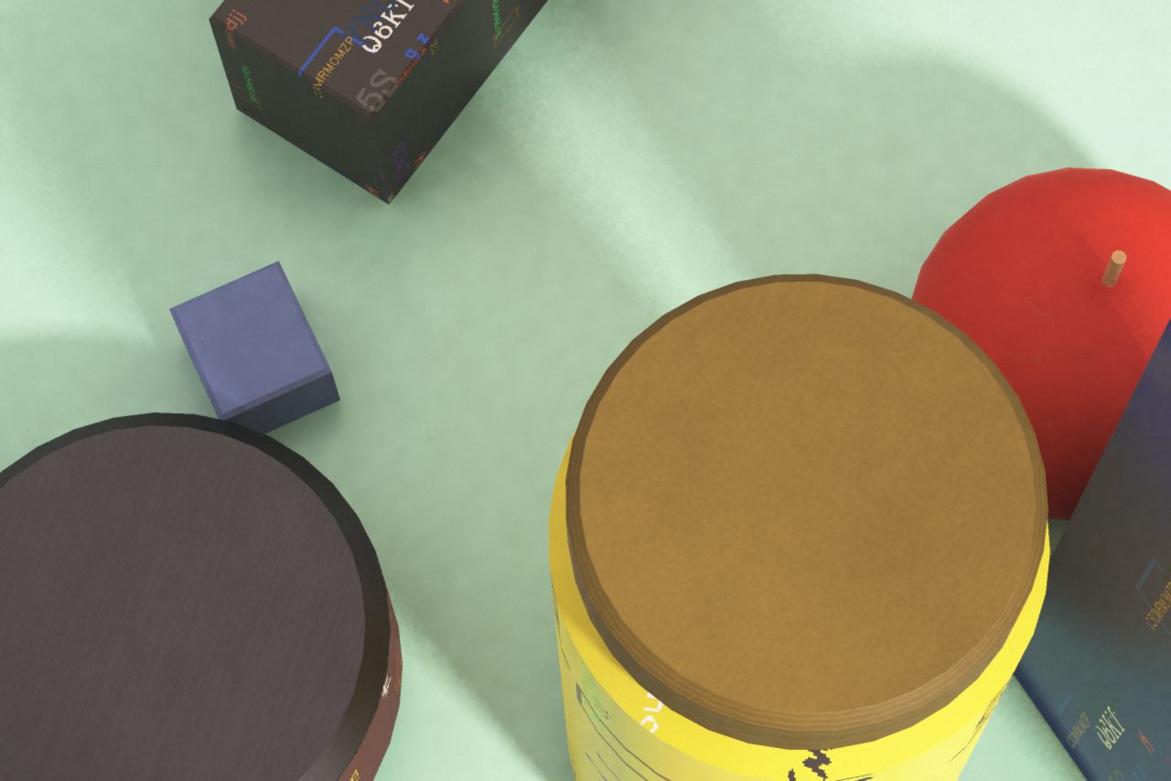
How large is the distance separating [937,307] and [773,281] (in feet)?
0.359

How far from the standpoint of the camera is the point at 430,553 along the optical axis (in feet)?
1.662

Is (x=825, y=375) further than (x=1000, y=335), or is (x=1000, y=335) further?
(x=1000, y=335)

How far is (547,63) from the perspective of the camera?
54.3cm

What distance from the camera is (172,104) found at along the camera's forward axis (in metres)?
0.541

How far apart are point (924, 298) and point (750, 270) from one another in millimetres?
56

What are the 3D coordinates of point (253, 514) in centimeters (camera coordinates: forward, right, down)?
(47.3, -5.9, 2.2)

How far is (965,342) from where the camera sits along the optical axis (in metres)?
0.367

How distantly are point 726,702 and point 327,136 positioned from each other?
205mm

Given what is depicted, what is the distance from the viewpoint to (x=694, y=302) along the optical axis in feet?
1.214

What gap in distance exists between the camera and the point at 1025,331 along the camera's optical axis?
1.509 feet

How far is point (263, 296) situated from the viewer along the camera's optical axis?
19.97 inches

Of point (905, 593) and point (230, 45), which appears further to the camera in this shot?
point (230, 45)

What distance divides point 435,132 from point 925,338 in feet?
0.615

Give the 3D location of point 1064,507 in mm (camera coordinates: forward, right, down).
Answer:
(475, 86, 21)

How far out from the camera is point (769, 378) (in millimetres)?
365

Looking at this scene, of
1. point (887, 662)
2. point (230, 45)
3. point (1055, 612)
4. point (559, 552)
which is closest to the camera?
point (887, 662)
